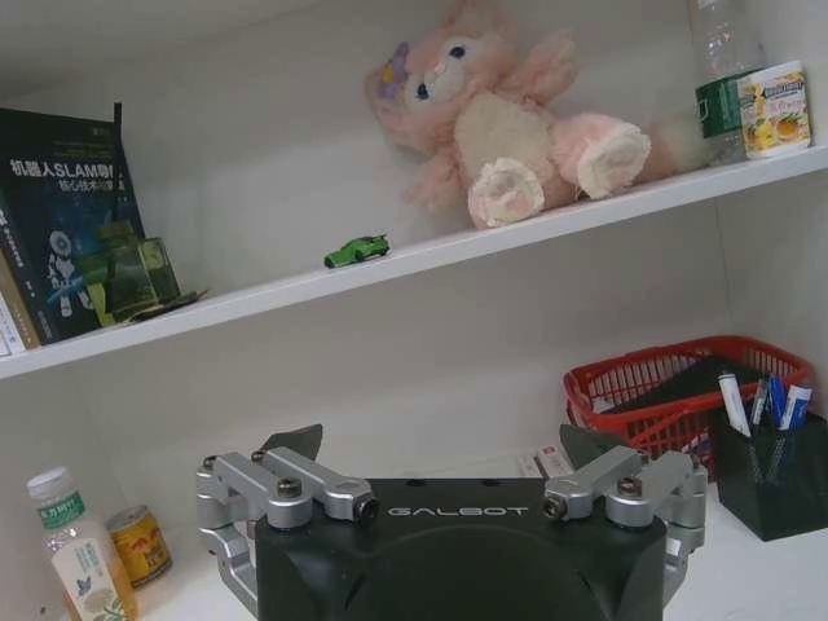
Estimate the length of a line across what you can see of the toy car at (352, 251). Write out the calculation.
Actual size ≈ 7.6 cm
Edge pixels: (324, 260), (389, 241)
Size in the image = sqrt((389 - 324)^2 + (260 - 241)^2) = 68 px
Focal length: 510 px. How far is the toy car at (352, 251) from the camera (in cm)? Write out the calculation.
Distance = focal length * actual size / size in the image = 510 * 7.6 / 68 = 57.0 cm
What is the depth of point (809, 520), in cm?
47.6
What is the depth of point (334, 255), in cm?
54.9
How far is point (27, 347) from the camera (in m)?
0.562
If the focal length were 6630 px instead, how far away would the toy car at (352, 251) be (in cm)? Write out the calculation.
Distance = focal length * actual size / size in the image = 6630 * 7.6 / 68 = 741.0 cm
